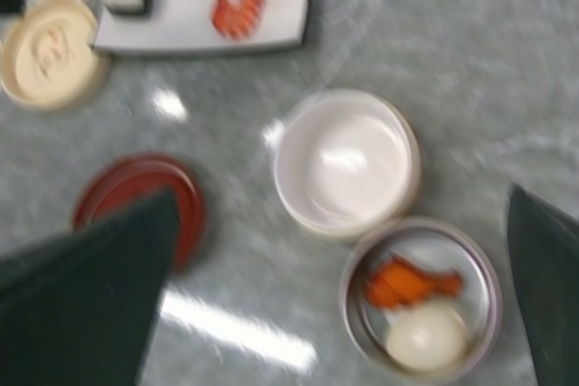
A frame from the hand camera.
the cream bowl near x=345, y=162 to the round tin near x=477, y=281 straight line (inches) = 5.6
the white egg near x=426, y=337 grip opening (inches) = 2.3
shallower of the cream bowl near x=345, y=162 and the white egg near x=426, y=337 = white egg
